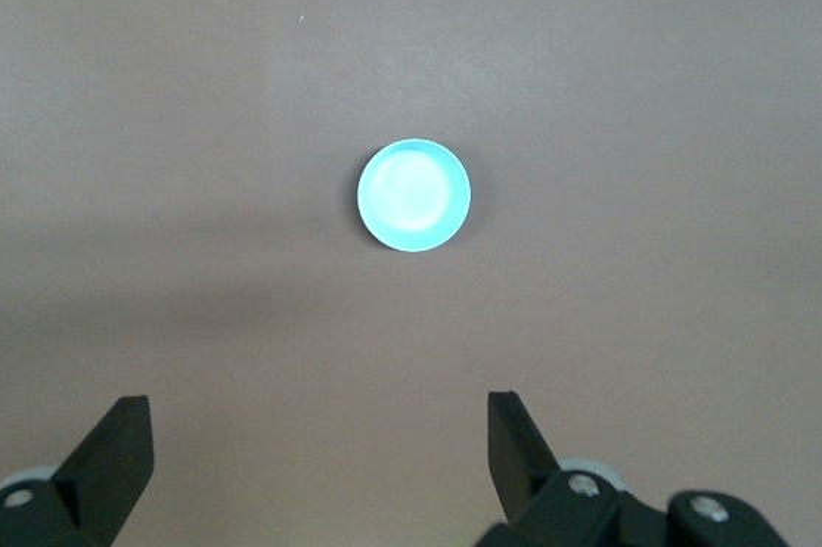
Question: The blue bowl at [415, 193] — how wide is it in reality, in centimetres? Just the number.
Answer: 12.3

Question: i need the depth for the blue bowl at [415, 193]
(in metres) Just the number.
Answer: 0.645

